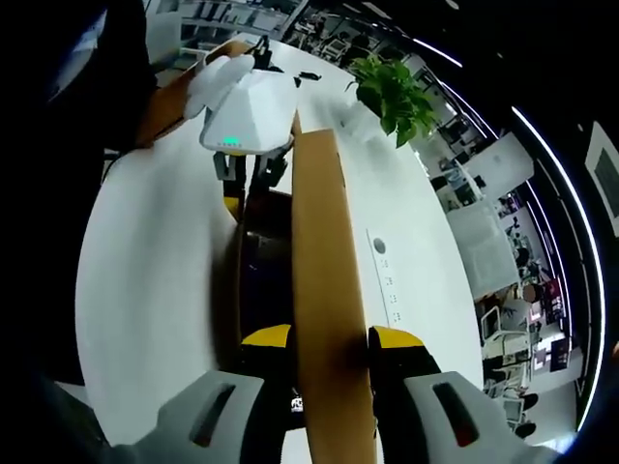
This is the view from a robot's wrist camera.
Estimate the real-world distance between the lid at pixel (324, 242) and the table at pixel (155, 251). 25.1 cm
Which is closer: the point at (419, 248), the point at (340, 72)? the point at (419, 248)
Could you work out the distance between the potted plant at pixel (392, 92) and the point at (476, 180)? 514.2 cm
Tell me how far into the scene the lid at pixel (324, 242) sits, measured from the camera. 14.0 cm
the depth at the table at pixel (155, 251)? 21.4 cm
